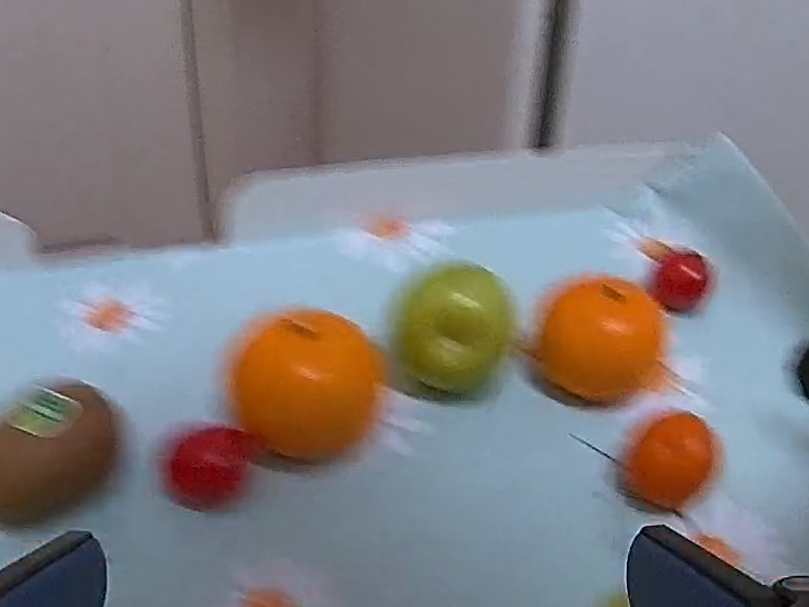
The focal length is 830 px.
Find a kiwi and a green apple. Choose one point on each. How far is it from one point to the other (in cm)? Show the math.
Kiwi: at (48, 450), depth ≈ 28.0 cm
Green apple: at (456, 315), depth ≈ 32.9 cm
Difference across the image ≈ 15.7 cm
Depth difference = 32.9 - 28.0 = 4.9 cm
Distance = sqrt(difference across the image^2 + depth difference^2) = sqrt(15.7^2 + 4.9^2) = 16.4 cm
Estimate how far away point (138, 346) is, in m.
0.372
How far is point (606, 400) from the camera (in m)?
0.340
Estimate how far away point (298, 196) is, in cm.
42.2
